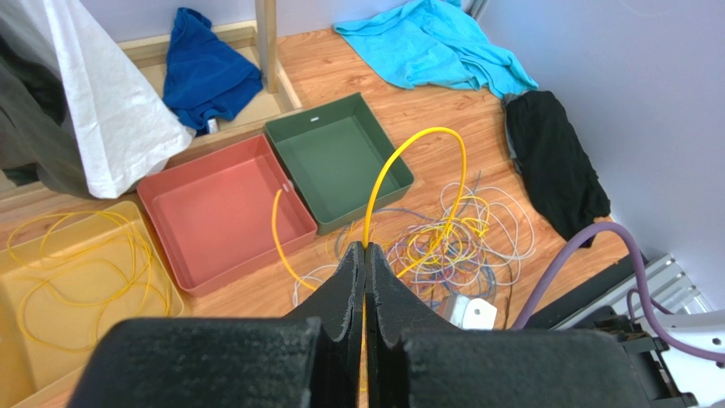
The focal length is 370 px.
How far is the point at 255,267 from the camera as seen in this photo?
21.29 inches

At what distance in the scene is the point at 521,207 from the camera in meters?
0.711

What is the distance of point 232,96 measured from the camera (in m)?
0.638

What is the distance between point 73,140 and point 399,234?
0.455 m

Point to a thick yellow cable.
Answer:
(426,132)

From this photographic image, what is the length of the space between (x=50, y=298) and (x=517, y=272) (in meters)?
0.710

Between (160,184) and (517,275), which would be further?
(517,275)

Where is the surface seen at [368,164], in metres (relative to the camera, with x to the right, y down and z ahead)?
(0.001, -0.078, 0.675)

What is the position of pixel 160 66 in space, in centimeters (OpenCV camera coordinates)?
(-37.3, -25.3, 65.4)

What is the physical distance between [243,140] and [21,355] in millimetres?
392

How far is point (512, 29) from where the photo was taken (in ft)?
2.875

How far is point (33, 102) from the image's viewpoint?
31.1 centimetres

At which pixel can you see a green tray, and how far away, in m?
(336,162), 0.664 m

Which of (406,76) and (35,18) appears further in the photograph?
(406,76)

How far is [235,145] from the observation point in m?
0.572

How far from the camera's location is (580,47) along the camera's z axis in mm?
750

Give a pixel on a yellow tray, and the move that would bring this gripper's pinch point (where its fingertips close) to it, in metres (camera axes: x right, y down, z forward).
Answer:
[157,255], offset (-0.278, 0.044, 0.335)

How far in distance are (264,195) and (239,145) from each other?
3.54 inches

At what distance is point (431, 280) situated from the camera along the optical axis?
1.955 feet

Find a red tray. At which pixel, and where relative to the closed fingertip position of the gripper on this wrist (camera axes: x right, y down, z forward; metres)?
[221,213], offset (-0.231, -0.010, 0.433)

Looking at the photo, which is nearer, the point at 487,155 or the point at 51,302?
the point at 51,302
